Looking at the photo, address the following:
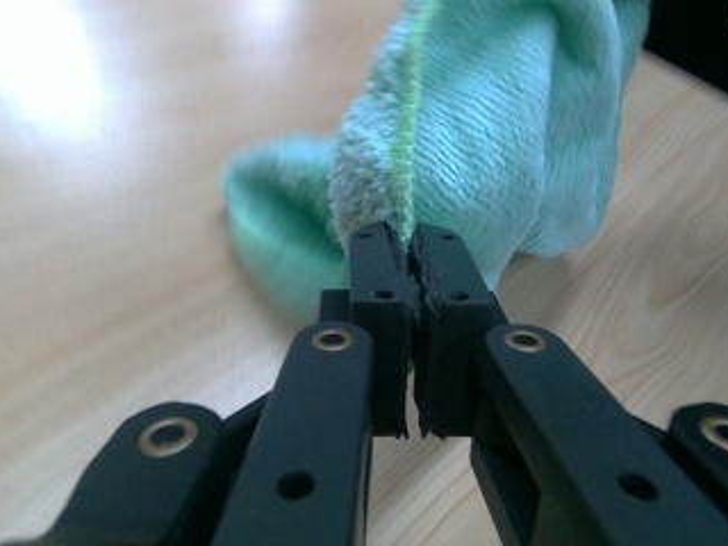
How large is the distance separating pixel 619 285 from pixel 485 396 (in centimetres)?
19.9

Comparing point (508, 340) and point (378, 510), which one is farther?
point (378, 510)

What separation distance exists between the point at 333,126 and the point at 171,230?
119 mm

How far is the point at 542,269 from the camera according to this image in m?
0.244

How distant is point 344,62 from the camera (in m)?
0.342

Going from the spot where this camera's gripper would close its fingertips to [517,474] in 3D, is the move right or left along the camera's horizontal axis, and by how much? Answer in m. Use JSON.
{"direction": "right", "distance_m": 0.017}

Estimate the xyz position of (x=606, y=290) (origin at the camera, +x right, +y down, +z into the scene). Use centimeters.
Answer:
(12.0, 0.8, 24.2)

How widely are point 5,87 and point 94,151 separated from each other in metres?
0.072

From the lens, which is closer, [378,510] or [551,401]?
[551,401]

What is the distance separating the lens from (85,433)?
6.20 inches

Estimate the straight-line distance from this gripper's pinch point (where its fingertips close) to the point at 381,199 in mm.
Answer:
23

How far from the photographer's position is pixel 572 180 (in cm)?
18.3

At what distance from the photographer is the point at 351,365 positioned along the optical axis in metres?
0.070

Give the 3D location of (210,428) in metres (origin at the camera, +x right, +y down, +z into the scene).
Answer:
(-0.019, 0.019, 0.062)

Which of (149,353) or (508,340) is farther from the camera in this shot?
(149,353)

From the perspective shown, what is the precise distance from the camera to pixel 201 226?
22.2 cm

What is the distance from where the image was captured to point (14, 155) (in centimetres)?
22.9

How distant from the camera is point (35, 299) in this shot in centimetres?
18.5

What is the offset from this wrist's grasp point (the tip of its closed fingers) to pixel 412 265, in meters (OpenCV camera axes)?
(0.005, 0.003, -0.003)

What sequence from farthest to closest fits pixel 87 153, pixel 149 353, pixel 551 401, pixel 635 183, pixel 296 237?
pixel 635 183 > pixel 87 153 > pixel 296 237 > pixel 149 353 > pixel 551 401

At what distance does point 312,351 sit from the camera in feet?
0.240

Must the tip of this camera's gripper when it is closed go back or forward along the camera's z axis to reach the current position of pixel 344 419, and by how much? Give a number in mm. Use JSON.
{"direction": "back", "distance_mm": 48}

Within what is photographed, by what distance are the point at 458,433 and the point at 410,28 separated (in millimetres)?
105

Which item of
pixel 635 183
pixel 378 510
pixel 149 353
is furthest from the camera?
pixel 635 183

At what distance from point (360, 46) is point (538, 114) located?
249 millimetres

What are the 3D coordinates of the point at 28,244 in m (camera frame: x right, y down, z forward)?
(-0.135, -0.012, 0.199)

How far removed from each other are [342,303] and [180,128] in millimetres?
210
